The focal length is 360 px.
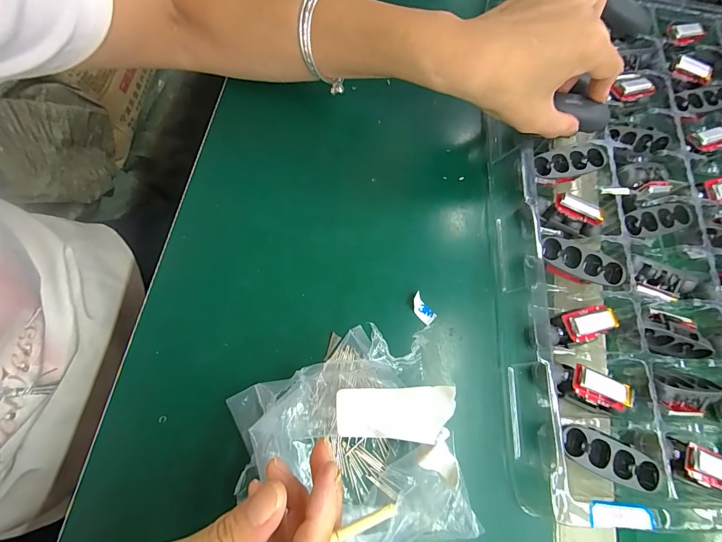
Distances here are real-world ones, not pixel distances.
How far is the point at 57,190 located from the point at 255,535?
64.1 cm

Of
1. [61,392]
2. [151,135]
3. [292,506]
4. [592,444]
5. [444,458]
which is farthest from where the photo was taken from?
[151,135]

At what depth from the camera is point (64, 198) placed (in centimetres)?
56.6

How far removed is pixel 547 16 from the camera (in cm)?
22.3

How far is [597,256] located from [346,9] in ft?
0.82

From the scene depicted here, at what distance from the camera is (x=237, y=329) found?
0.26 meters

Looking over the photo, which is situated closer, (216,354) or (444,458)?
(444,458)

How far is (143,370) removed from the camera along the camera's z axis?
0.795 ft

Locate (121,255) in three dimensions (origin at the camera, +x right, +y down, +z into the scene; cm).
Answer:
(-26.1, -1.7, 39.1)

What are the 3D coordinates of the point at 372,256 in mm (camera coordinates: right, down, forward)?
(9, -11, 279)

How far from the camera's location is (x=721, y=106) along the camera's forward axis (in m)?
0.33

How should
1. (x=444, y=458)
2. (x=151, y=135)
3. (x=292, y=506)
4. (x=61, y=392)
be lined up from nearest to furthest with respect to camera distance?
1. (x=292, y=506)
2. (x=444, y=458)
3. (x=61, y=392)
4. (x=151, y=135)

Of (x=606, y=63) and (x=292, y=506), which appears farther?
(x=606, y=63)

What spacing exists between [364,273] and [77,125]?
0.64m

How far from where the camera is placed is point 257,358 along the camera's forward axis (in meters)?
0.25

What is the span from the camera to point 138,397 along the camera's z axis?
0.775 ft

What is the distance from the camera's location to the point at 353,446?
0.24 meters

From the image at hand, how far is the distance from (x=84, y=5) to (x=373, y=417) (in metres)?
0.28

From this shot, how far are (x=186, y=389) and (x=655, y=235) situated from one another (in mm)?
366

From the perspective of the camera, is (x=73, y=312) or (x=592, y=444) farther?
(x=73, y=312)

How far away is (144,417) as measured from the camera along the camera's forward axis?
23.1 cm

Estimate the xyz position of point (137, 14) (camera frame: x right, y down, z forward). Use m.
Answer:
(-0.146, -0.168, 0.238)

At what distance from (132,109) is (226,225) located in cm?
84.7
